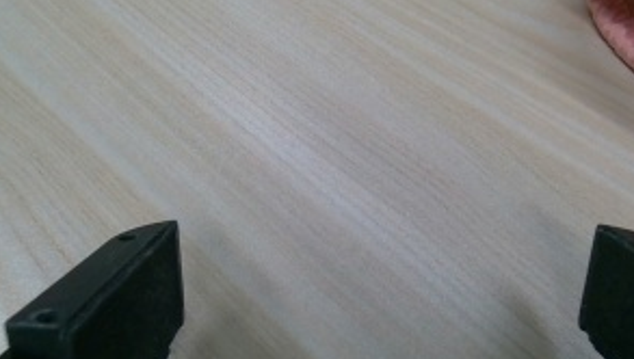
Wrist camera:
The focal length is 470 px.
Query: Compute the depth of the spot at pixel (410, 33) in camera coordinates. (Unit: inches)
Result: 5.8in
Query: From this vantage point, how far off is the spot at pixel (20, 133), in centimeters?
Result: 13.0cm
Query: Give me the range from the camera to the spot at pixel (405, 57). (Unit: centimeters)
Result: 14.2cm
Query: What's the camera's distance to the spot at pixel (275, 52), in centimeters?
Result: 14.3cm
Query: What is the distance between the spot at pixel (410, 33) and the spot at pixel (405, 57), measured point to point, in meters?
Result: 0.010m
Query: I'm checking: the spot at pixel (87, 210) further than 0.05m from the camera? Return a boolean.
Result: True
